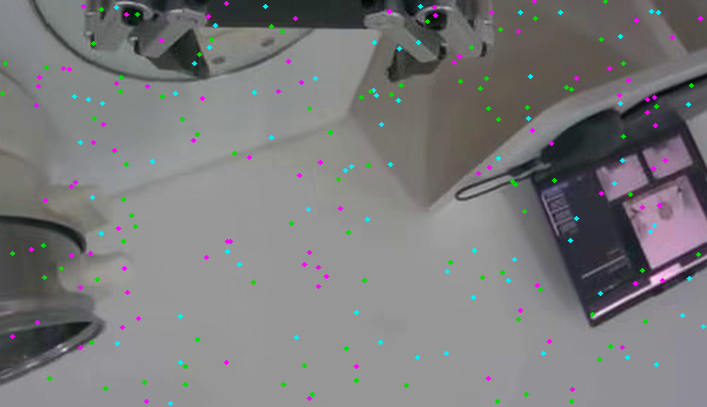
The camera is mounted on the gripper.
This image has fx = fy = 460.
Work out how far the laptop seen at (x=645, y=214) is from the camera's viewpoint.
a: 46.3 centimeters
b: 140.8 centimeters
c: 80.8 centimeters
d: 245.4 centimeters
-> c
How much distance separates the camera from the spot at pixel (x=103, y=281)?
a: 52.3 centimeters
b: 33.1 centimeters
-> b
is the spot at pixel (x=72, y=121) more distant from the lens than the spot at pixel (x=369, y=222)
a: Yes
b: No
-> b
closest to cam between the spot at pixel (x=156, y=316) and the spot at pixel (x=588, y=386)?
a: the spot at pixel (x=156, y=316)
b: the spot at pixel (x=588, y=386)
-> a
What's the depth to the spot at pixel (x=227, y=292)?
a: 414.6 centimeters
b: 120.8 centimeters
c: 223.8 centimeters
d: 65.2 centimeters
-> d
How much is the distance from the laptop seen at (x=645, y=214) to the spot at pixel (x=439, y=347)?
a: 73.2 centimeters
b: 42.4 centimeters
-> b
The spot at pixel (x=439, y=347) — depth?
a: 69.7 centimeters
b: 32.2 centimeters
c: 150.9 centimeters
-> a
